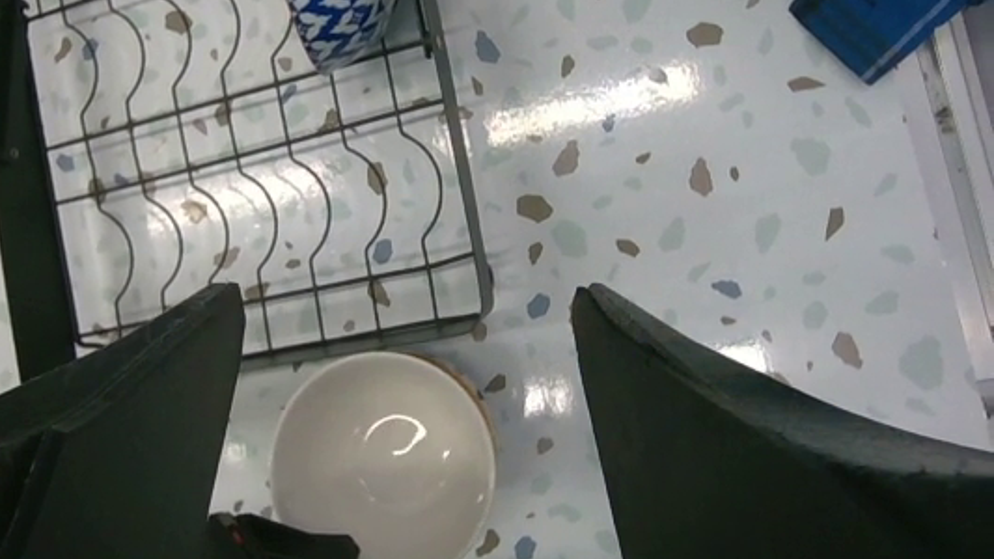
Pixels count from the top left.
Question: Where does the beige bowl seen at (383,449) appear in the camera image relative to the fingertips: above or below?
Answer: Below.

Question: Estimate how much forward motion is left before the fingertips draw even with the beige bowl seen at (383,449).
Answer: Approx. 3.6 inches.

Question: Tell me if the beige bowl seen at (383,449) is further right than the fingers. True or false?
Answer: false

